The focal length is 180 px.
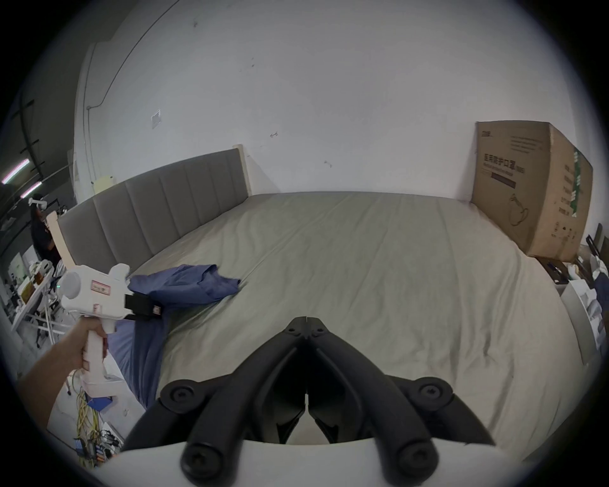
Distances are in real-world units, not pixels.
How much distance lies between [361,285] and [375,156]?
839mm

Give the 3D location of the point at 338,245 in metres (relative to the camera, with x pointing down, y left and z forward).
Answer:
(0.004, -0.099, 0.515)

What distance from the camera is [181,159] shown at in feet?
4.41

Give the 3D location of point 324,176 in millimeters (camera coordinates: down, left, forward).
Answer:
(-413, -127, 1059)

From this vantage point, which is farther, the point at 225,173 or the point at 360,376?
the point at 225,173

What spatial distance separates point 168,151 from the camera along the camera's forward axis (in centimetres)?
134.5

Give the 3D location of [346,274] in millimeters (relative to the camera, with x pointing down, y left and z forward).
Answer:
(70, -96, 401)

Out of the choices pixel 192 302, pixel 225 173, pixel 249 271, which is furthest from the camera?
pixel 225 173

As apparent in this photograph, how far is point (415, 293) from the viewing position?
317mm

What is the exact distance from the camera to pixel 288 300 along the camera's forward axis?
35.5 cm

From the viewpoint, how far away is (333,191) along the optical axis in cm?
104.9

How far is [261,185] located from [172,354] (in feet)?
3.85

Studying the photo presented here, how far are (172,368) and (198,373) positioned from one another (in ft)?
0.20

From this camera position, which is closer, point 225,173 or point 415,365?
point 415,365

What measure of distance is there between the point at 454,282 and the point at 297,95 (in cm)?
116.6

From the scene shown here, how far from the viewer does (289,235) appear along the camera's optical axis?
60.7 centimetres

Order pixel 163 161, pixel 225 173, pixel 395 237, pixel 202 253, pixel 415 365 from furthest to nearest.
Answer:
1. pixel 163 161
2. pixel 225 173
3. pixel 202 253
4. pixel 395 237
5. pixel 415 365

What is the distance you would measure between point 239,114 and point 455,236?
140.1 cm

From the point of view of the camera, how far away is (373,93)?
27.85 inches

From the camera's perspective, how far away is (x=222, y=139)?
1.13 meters

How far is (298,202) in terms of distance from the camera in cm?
92.2

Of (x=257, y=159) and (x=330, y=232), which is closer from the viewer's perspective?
(x=330, y=232)

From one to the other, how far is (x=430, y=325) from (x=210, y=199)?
1.07 m
